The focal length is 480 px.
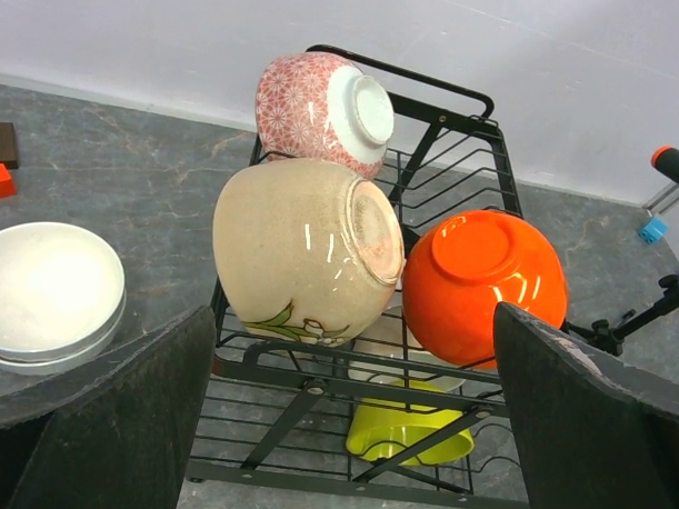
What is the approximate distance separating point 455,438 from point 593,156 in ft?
2.064

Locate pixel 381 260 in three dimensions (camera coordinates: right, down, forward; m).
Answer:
(0.023, 0.003, 0.256)

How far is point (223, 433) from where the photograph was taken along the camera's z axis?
0.447 meters

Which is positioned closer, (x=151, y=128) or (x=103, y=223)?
(x=103, y=223)

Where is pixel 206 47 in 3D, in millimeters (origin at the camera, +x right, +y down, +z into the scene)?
(-170, -265, 619)

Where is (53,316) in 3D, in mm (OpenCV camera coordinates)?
(-224, 48, 383)

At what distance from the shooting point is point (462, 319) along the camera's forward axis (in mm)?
279

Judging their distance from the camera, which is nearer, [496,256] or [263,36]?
[496,256]

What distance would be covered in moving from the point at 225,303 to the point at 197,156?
432 millimetres

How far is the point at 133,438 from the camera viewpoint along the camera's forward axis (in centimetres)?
9.6

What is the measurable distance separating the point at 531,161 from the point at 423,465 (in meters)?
0.572

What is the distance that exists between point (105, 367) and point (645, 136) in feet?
3.036

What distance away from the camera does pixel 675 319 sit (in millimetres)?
746

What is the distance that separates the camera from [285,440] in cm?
46.0

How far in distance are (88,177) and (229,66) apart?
23.0 cm

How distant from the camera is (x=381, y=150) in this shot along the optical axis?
34.6 cm

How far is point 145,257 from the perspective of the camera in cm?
52.7

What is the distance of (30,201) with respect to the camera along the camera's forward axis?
1.723 feet

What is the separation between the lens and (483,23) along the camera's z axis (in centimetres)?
62.0

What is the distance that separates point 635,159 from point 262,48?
671mm

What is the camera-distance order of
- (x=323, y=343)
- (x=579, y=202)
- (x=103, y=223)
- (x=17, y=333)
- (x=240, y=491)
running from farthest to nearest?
(x=579, y=202)
(x=103, y=223)
(x=240, y=491)
(x=17, y=333)
(x=323, y=343)

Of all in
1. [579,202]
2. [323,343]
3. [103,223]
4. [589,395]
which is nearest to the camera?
[589,395]

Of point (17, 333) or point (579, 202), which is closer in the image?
point (17, 333)
